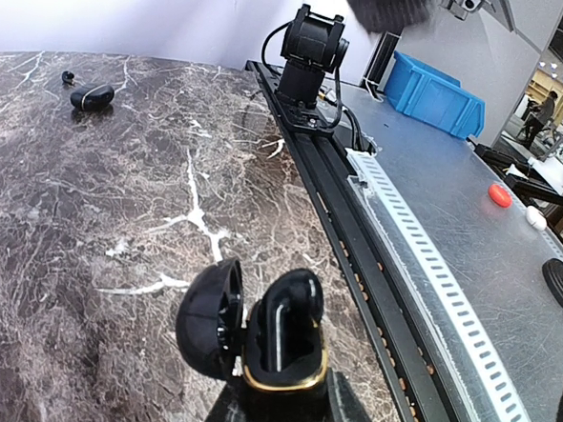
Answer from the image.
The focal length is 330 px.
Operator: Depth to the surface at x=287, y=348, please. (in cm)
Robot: I'd estimate 7.6 cm.
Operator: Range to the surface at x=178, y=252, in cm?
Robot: It's 22.2 cm away.
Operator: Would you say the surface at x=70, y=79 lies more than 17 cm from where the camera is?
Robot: yes
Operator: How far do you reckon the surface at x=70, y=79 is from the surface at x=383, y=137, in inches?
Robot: Approximately 19.2 in.
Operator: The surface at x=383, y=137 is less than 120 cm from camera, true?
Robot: yes
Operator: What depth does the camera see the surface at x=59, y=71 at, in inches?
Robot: Around 15.3 in.
